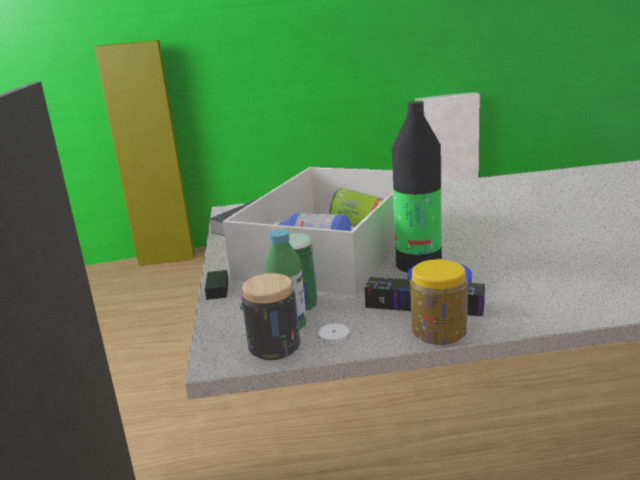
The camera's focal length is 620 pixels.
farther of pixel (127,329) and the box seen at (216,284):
pixel (127,329)
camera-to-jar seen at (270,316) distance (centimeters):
88.3
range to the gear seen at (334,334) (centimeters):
95.2
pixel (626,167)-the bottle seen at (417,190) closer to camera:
bottle seen at (417,190)
